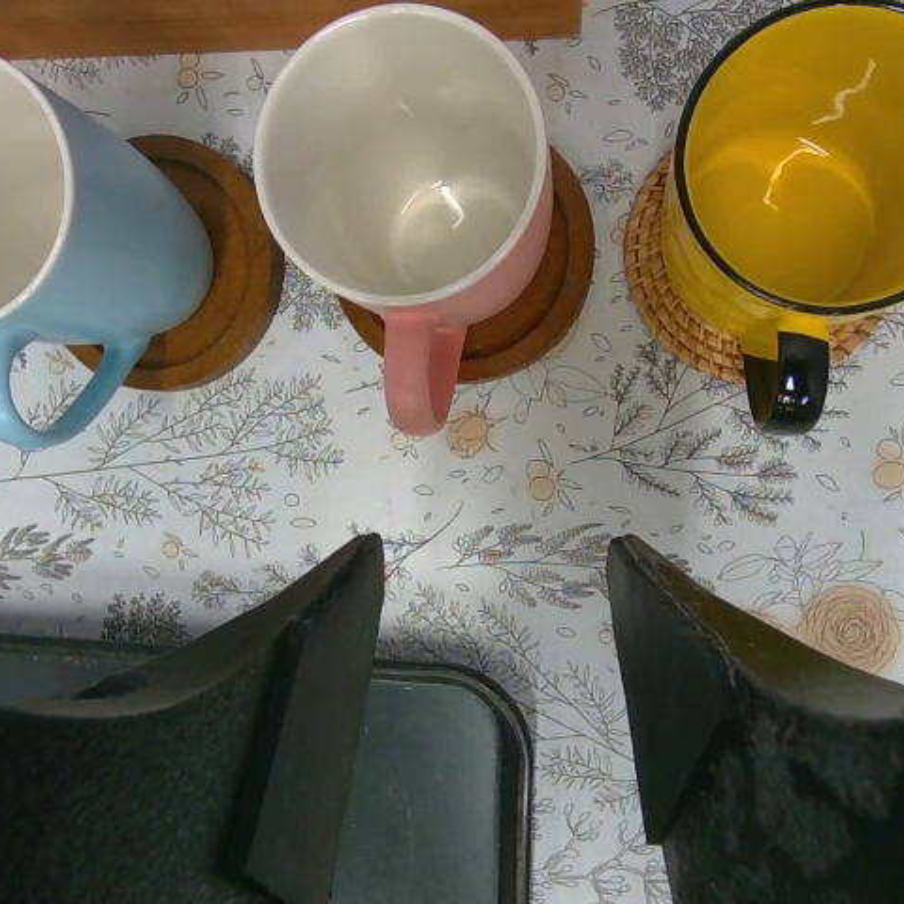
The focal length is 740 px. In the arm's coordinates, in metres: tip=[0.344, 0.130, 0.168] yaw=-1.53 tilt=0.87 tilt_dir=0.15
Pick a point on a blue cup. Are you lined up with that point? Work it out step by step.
Blue cup: pixel (36, 226)
Spot straight below the gripper: (550, 502)
Offset right in the picture ~ -0.193 m
Offset up in the picture ~ 0.108 m
Picture right, in the arm's axes = (cos(yaw), sin(yaw)) = (cos(-1.53), sin(-1.53)) = (0.041, -0.999)
Picture up, in the arm's axes = (-sin(yaw), cos(yaw)) = (0.999, 0.041)
Move = offset right * picture right + offset up * picture up = -0.193 * (0.041, -0.999) + 0.108 * (0.999, 0.041) = (0.100, 0.197) m
New position = tip + move = (0.344, 0.130) + (0.100, 0.197) = (0.444, 0.327) m
Length of the move = sqrt(0.100**2 + 0.197**2) = 0.221 m
Lined up (within 0.02 m)? 0.221 >= 0.02, so no
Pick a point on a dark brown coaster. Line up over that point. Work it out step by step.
Dark brown coaster: pixel (511, 339)
Spot straight below the gripper: (550, 502)
Offset right in the picture ~ -0.015 m
Offset up in the picture ~ 0.067 m
Picture right, in the arm's axes = (cos(yaw), sin(yaw)) = (cos(-1.53), sin(-1.53)) = (0.041, -0.999)
Picture up, in the arm's axes = (-sin(yaw), cos(yaw)) = (0.999, 0.041)
Move = offset right * picture right + offset up * picture up = -0.015 * (0.041, -0.999) + 0.067 * (0.999, 0.041) = (0.066, 0.018) m
New position = tip + move = (0.344, 0.130) + (0.066, 0.018) = (0.410, 0.148) m
Length of the move = sqrt(0.066**2 + 0.018**2) = 0.068 m
Lined up already (within 0.02 m)? 0.068 >= 0.02, so no
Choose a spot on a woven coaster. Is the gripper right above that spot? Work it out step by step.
Woven coaster: pixel (699, 343)
Spot straight below the gripper: (550, 502)
Offset right in the picture ~ 0.060 m
Offset up in the picture ~ 0.064 m
Picture right, in the arm's axes = (cos(yaw), sin(yaw)) = (cos(-1.53), sin(-1.53)) = (0.041, -0.999)
Picture up, in the arm's axes = (-sin(yaw), cos(yaw)) = (0.999, 0.041)
Move = offset right * picture right + offset up * picture up = 0.060 * (0.041, -0.999) + 0.064 * (0.999, 0.041) = (0.066, -0.057) m
New position = tip + move = (0.344, 0.130) + (0.066, -0.057) = (0.410, 0.073) m
Length of the move = sqrt(0.066**2 + (-0.057)**2) = 0.087 m
Lined up (within 0.02 m)? 0.087 >= 0.02, so no
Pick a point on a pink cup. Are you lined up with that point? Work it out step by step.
Pink cup: pixel (402, 155)
Spot straight below the gripper: (550, 502)
Offset right in the picture ~ -0.051 m
Offset up in the picture ~ 0.130 m
Picture right, in the arm's axes = (cos(yaw), sin(yaw)) = (cos(-1.53), sin(-1.53)) = (0.041, -0.999)
Picture up, in the arm's axes = (-sin(yaw), cos(yaw)) = (0.999, 0.041)
Move = offset right * picture right + offset up * picture up = -0.051 * (0.041, -0.999) + 0.130 * (0.999, 0.041) = (0.128, 0.056) m
New position = tip + move = (0.344, 0.130) + (0.128, 0.056) = (0.472, 0.186) m
Length of the move = sqrt(0.128**2 + 0.056**2) = 0.140 m
Lined up (within 0.02 m)? 0.140 >= 0.02, so no
